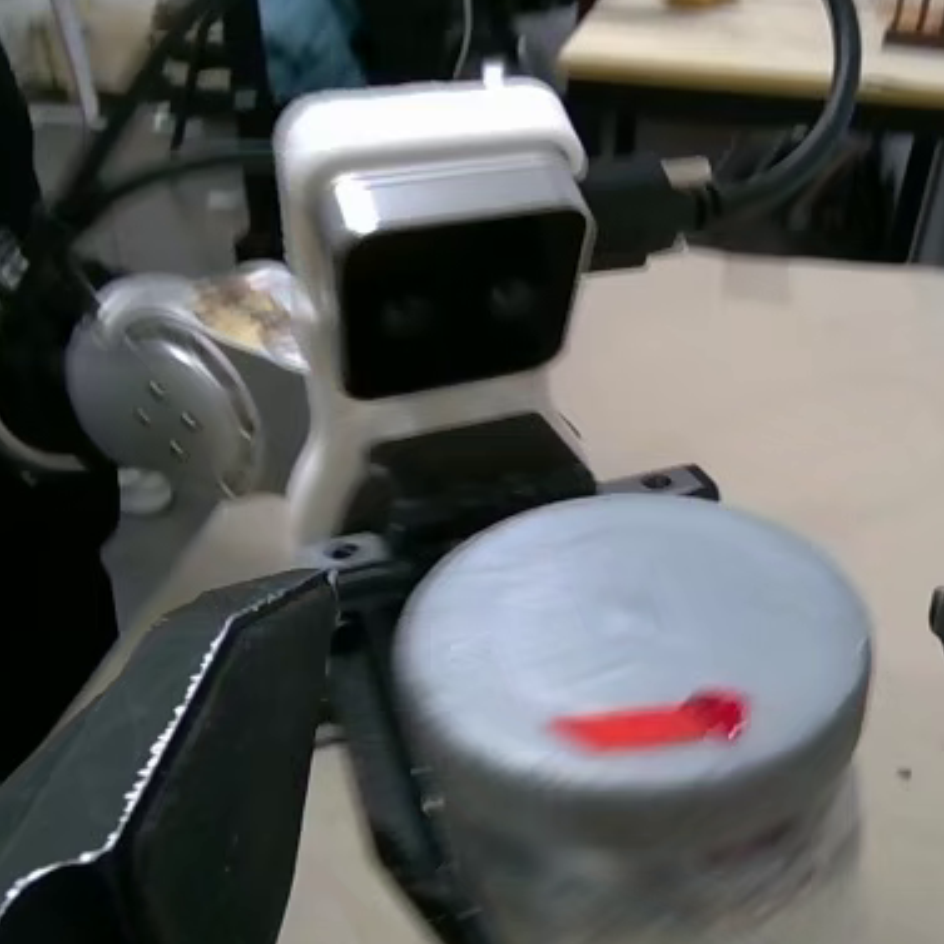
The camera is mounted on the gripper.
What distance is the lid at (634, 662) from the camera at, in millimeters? roughly 102mm
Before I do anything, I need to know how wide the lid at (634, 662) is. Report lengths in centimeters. roughly 4.9cm
